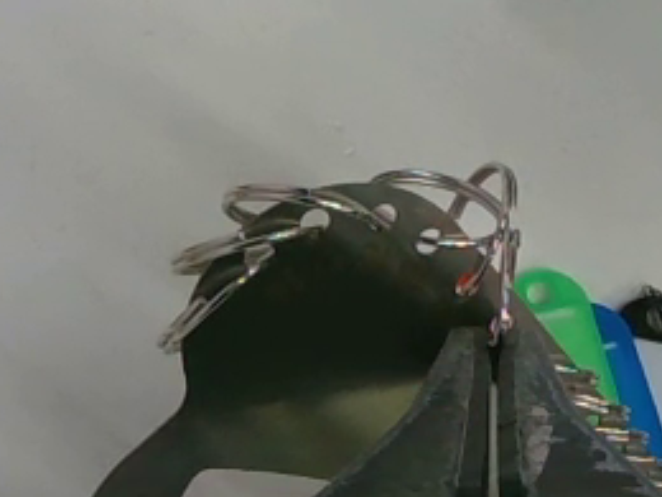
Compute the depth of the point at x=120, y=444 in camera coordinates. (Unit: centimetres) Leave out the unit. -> 21.0
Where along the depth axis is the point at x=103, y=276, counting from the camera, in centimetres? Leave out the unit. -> 21.7
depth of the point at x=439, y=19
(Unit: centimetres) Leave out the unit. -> 24.4
